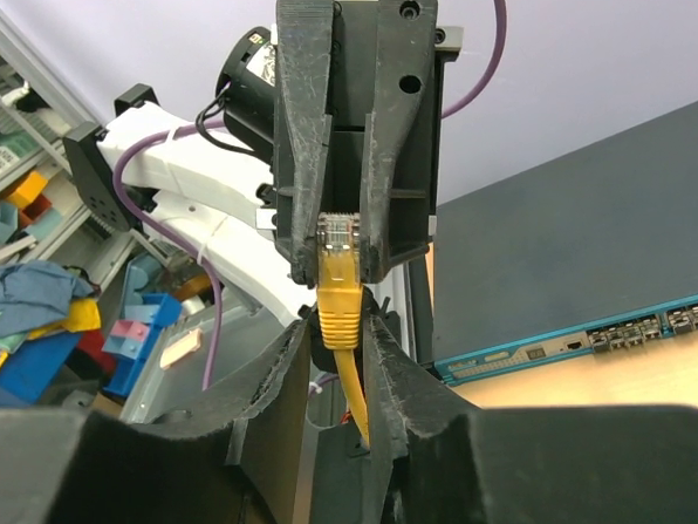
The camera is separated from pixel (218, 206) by 0.388 metres.
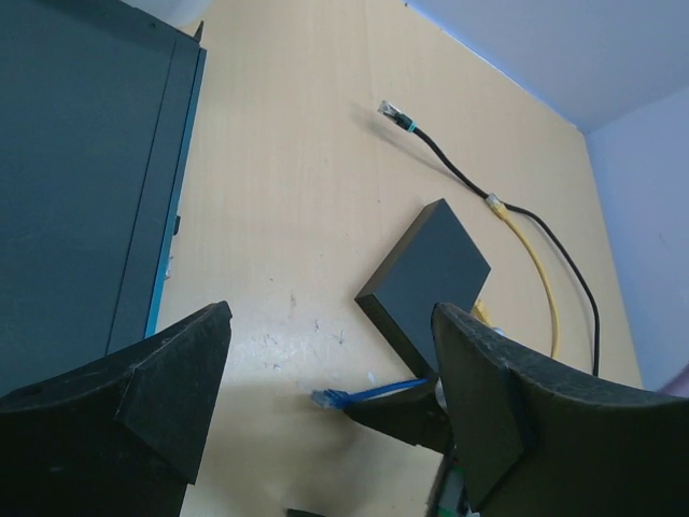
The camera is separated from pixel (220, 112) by 0.324 metres.
